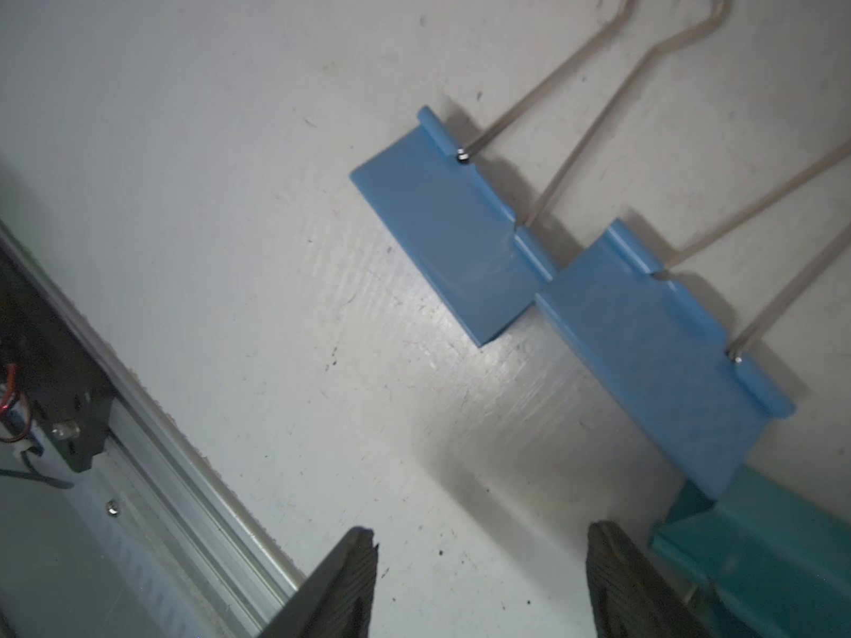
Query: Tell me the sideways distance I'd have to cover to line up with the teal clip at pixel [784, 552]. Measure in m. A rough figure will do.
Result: 0.06 metres to the right
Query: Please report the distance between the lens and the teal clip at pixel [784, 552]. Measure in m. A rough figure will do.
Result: 0.07 metres
